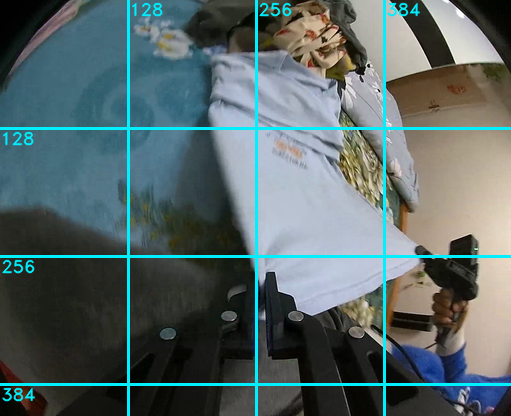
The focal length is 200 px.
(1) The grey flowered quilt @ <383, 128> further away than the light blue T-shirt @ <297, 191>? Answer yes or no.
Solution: Yes
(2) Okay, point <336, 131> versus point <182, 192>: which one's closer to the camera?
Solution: point <182, 192>
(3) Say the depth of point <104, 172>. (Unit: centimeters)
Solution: 18.6
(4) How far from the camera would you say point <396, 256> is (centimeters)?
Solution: 24.3
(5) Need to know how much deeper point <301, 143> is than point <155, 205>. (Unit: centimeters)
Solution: 11.9
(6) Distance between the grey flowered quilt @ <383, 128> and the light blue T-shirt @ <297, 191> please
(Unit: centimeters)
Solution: 62.9
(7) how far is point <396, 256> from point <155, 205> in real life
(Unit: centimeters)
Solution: 35.3
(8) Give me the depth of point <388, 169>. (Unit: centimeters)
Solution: 64.8
